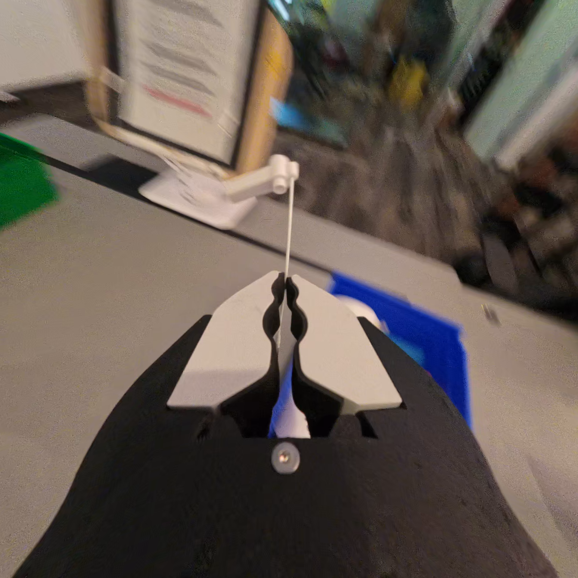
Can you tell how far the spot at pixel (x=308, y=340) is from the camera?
Somewhere near 8.4 centimeters.
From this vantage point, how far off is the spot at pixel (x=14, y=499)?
Somewhere near 25.0 centimeters.
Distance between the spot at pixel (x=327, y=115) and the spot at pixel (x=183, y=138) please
approx 363.8 centimeters
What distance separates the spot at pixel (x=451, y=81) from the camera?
It's roughly 300.3 centimeters from the lens.
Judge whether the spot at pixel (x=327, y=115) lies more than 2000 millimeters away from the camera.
yes
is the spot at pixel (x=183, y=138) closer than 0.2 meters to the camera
no
